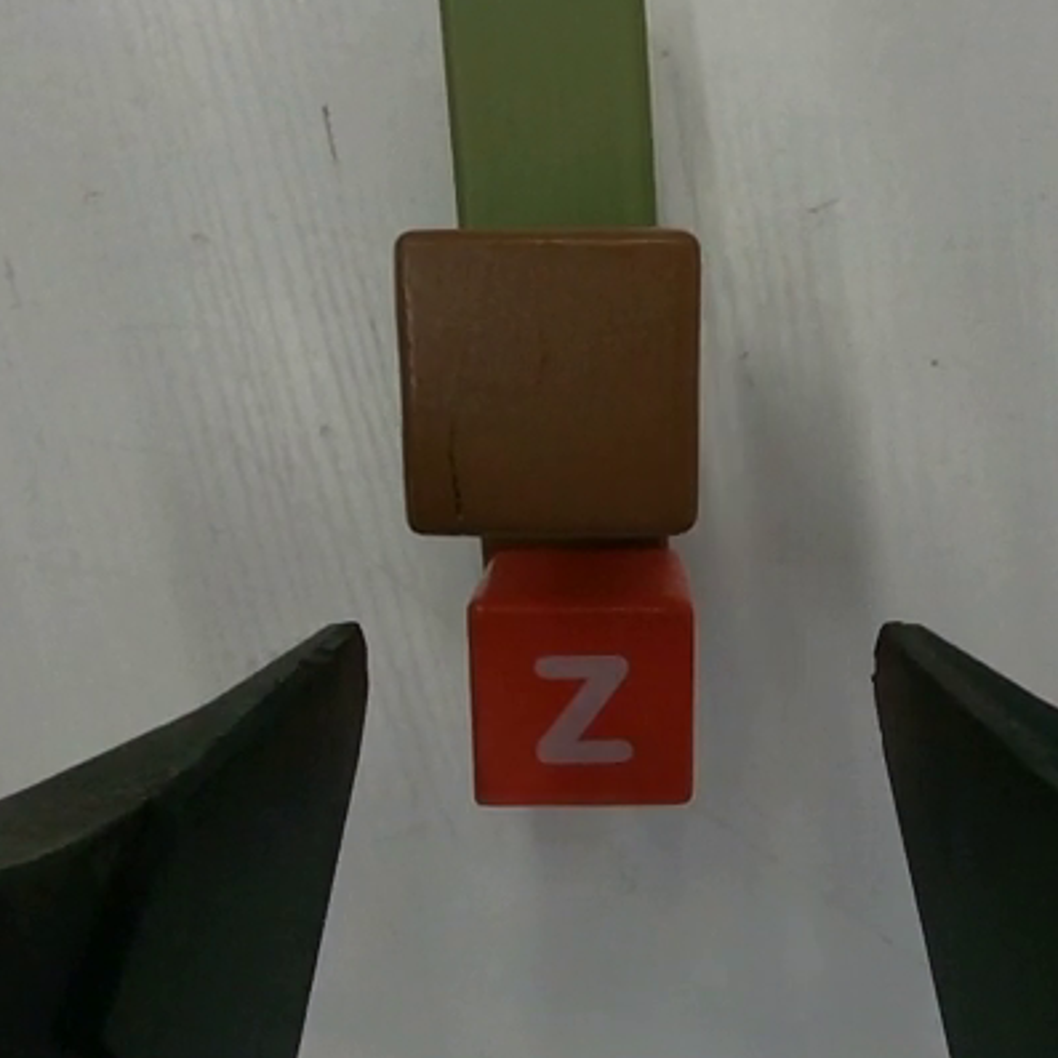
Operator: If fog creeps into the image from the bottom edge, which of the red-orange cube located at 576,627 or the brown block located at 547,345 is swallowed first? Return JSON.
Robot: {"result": "the red-orange cube"}
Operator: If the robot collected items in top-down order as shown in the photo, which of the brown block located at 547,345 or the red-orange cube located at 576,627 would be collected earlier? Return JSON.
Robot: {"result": "the brown block"}
